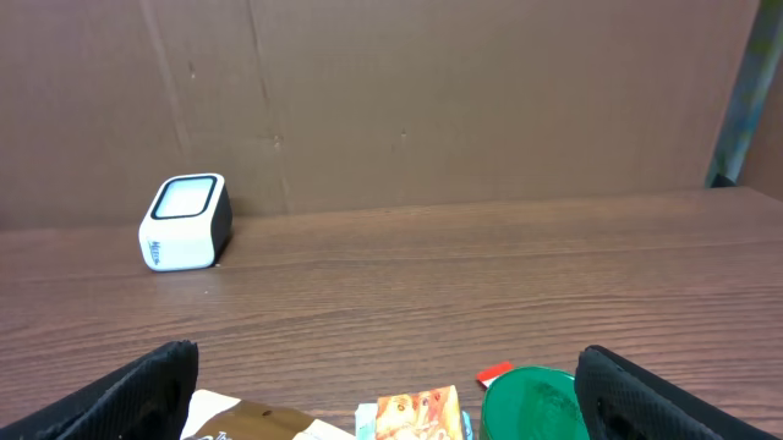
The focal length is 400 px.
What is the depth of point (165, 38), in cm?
53.9
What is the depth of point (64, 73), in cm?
56.4
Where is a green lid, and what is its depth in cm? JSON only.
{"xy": [531, 407], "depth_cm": 19.5}
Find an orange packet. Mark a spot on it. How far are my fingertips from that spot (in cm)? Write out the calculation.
Where the fingertips would meet: at (387, 364), depth ≈ 9.5 cm
Orange packet: at (420, 416), depth ≈ 23.0 cm
Forward = object depth − fingertip depth = 23.0 − 9.5 = 13.5 cm
Right of the fingertips ≈ 1.9 cm
Down from the fingertips ≈ 8.0 cm
Distance = √(forward² + right² + down²) = √(13.5² + 1.9² + 8.0²) = 15.8 cm
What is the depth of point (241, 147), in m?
0.603
